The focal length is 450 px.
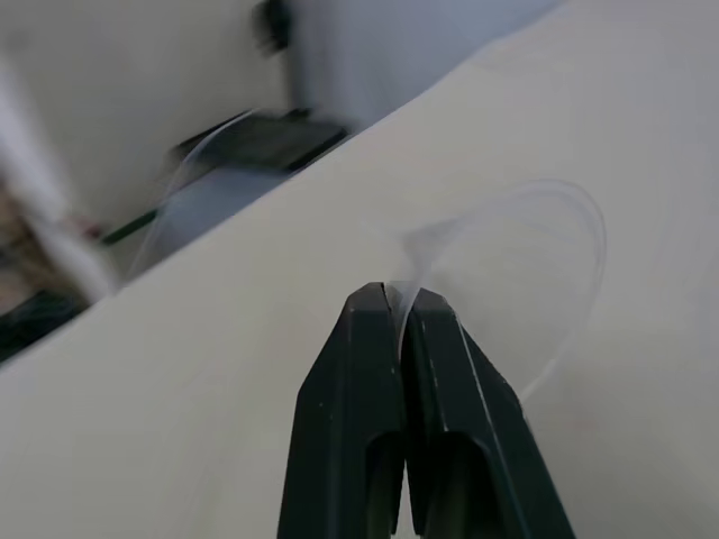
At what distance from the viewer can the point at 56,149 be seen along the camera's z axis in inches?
30.66

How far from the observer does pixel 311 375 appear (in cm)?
6.8

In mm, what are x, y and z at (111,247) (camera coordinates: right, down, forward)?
(-447, -42, 792)

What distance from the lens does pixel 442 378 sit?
0.207 feet

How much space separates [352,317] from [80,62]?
94.4 centimetres

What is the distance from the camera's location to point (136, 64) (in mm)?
808

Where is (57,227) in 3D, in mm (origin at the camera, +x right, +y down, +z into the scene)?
(-556, -80, 805)

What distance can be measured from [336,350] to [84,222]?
3.026 ft

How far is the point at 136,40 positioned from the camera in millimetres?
800

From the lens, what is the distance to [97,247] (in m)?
0.773

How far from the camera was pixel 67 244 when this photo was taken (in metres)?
0.798

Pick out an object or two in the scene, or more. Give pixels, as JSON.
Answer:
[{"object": "funnel", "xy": [528, 271]}]

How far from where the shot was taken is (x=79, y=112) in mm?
785
